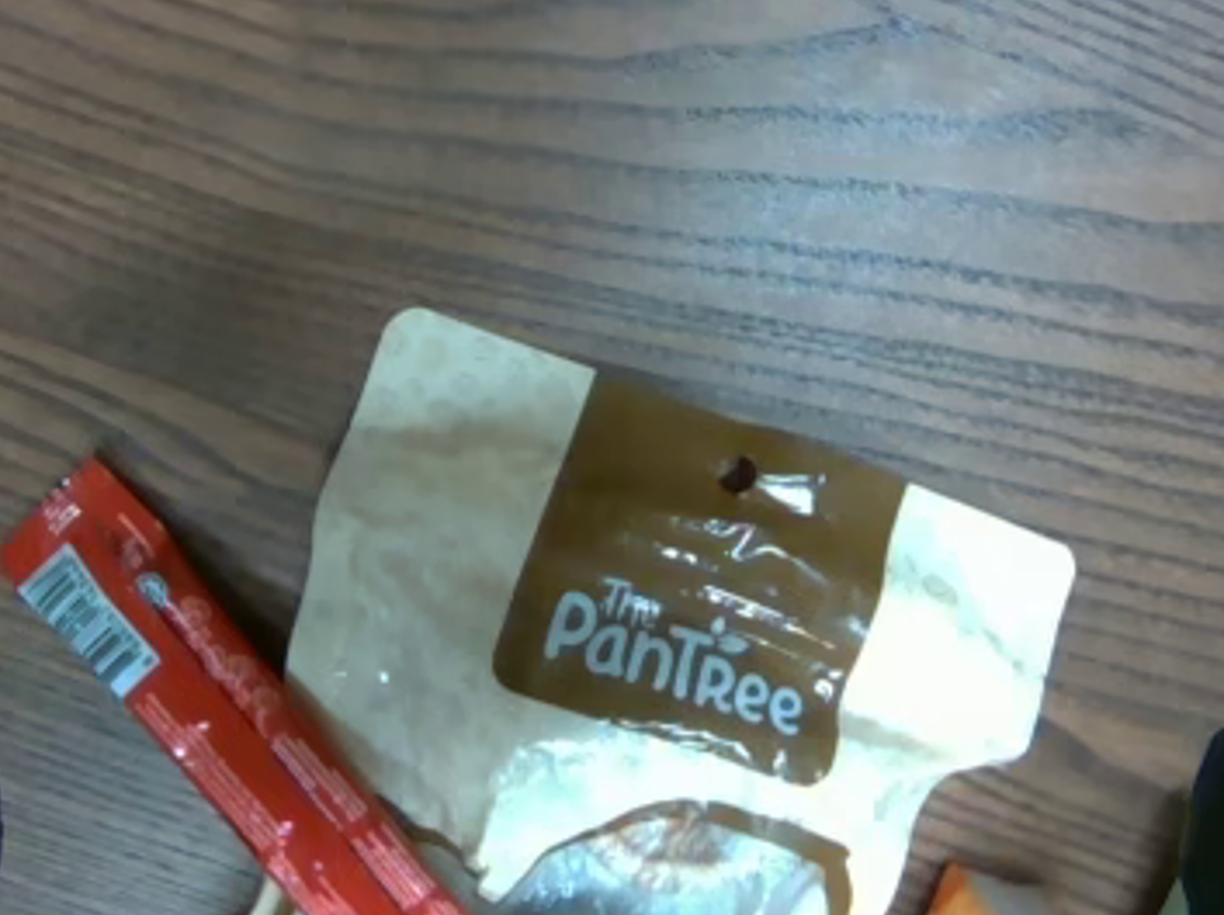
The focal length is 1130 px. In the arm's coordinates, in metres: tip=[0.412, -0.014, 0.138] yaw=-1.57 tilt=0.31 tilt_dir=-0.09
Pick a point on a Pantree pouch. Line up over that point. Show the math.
Pantree pouch: pixel (664, 639)
Going straight down, the gripper lands at: (548, 471)
Offset right in the image ~ 0.022 m
Offset up in the image ~ -0.031 m
Image right, in the arm's axes = (cos(yaw), sin(yaw)) = (cos(-1.57), sin(-1.57)) = (0.001, -1.000)
Image up, in the arm's axes = (-sin(yaw), cos(yaw)) = (1.000, 0.001)
Move = offset right * image right + offset up * image up = 0.022 * (0.001, -1.000) + (-0.031) * (1.000, 0.001) = (-0.031, -0.022) m
Goal = tip + move = (0.412, -0.014) + (-0.031, -0.022) = (0.381, -0.036) m
Length of the move = sqrt((-0.031)**2 + (-0.022)**2) = 0.038 m
Already lined up (within 0.02 m)? 0.038 >= 0.02, so no
